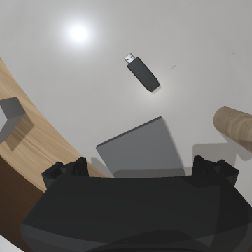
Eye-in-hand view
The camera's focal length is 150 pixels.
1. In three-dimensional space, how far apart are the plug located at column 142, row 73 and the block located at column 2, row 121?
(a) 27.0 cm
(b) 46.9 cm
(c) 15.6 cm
(c) 15.6 cm
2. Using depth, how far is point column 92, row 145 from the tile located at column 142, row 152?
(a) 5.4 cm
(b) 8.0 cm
(a) 5.4 cm
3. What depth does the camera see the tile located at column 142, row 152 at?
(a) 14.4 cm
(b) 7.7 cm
(a) 14.4 cm
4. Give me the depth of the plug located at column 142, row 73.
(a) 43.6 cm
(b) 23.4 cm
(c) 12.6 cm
(c) 12.6 cm
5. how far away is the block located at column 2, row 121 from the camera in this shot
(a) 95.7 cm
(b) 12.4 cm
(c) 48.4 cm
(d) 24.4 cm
(b) 12.4 cm
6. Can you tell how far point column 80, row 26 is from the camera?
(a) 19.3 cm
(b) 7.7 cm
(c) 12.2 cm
(c) 12.2 cm
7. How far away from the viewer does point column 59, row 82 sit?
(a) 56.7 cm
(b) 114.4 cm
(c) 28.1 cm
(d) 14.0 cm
(d) 14.0 cm
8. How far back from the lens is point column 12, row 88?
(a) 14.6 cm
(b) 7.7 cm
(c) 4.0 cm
(a) 14.6 cm
